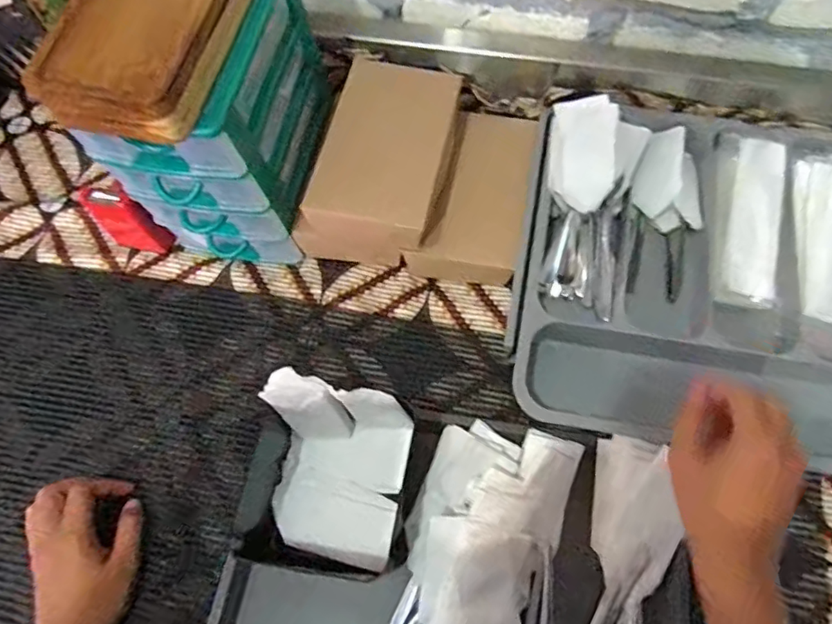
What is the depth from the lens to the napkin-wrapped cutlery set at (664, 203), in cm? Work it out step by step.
Edges: (673, 127), (668, 302)
Actual size parallel to the image plane ≈ 17.4 cm
Size in pixels = √((673 − 668)² + (302 − 127)²) = 175 px
Focal length ≈ 550 px
Distance = focal length × actual size / size in pixels = 550 × 17.4 / 175 = 54.7 cm
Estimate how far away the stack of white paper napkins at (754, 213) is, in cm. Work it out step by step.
Edges: (753, 137), (742, 306)
Actual size parallel to the image plane ≈ 16.1 cm
Size in pixels = √((753 − 742)² + (306 − 137)²) = 169 px
Distance = focal length × actual size / size in pixels = 550 × 16.1 / 169 = 52.4 cm
